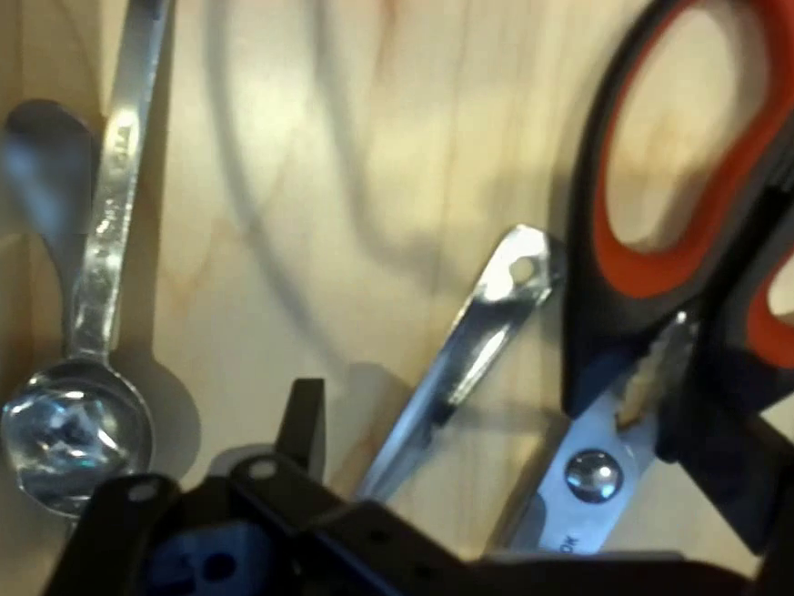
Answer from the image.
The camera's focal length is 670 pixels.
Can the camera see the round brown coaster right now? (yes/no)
no
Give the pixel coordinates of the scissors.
<635, 315>
